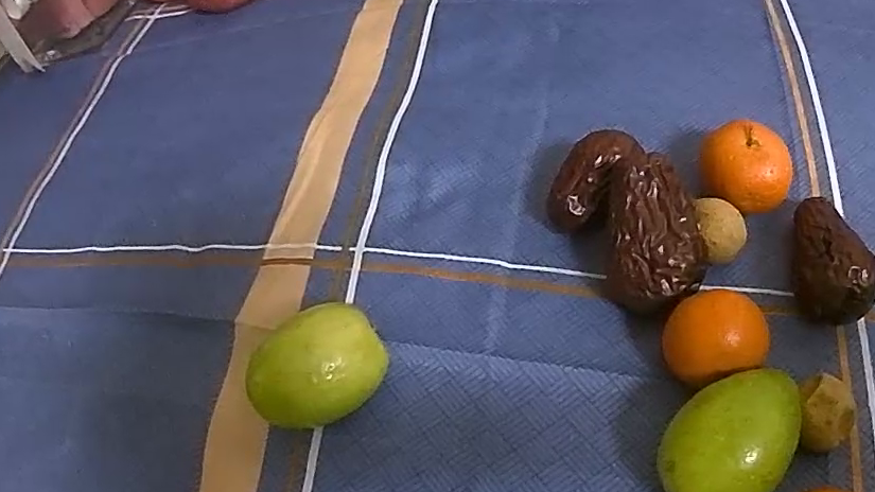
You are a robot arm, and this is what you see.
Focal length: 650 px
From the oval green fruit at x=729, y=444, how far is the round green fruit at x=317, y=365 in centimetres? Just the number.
13.0
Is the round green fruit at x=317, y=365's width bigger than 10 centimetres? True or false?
False.
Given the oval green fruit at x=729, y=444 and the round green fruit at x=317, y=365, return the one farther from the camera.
round green fruit
